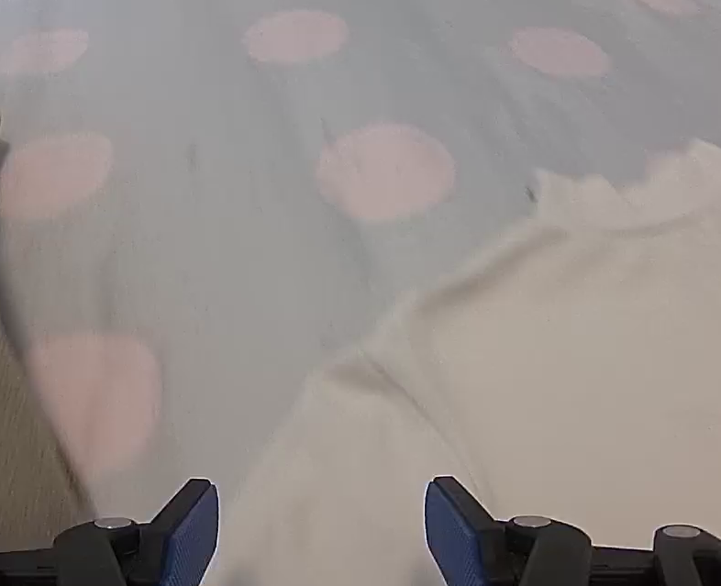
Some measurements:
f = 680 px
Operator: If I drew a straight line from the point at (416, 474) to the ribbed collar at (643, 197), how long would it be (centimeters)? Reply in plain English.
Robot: Roughly 20.1 cm.
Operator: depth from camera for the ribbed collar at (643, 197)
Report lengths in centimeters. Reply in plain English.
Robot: Close to 34.1 cm.
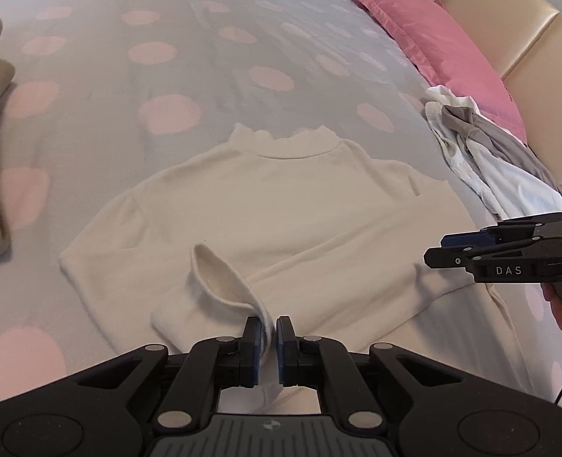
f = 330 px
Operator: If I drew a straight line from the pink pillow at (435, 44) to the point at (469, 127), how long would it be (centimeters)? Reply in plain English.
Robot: Roughly 48.9 cm.
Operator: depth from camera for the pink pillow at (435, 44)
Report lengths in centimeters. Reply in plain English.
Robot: Close to 79.3 cm.
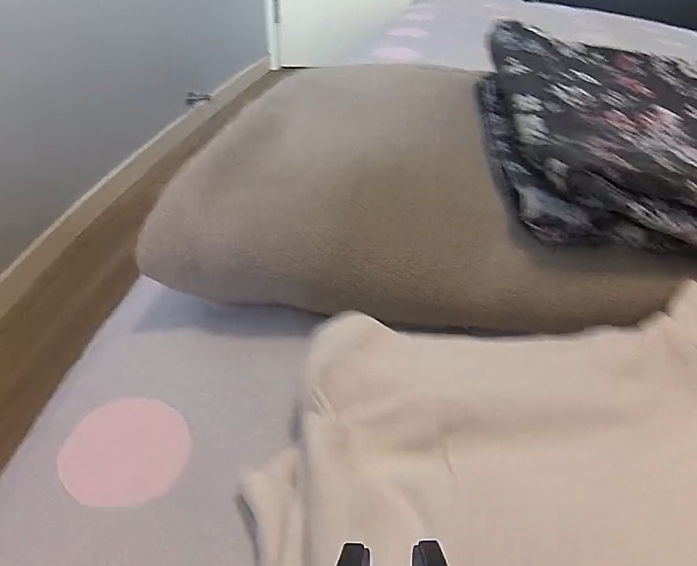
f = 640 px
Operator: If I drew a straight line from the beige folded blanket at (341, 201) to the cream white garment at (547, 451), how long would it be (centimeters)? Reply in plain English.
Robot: Roughly 17.5 cm.
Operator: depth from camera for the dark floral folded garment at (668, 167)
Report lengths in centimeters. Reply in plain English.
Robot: Close to 31.5 cm.
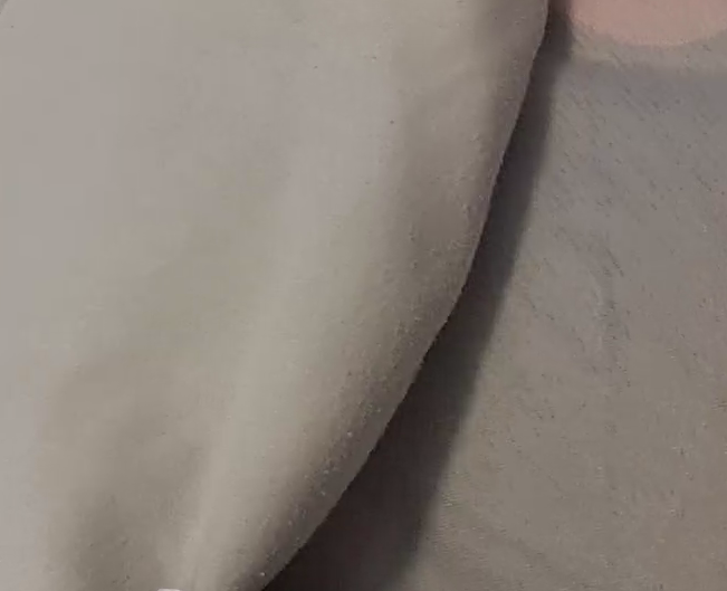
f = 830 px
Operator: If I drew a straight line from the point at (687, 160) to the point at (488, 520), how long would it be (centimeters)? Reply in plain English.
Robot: Roughly 8.5 cm.
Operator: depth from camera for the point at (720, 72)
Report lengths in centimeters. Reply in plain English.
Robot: Close to 16.9 cm.
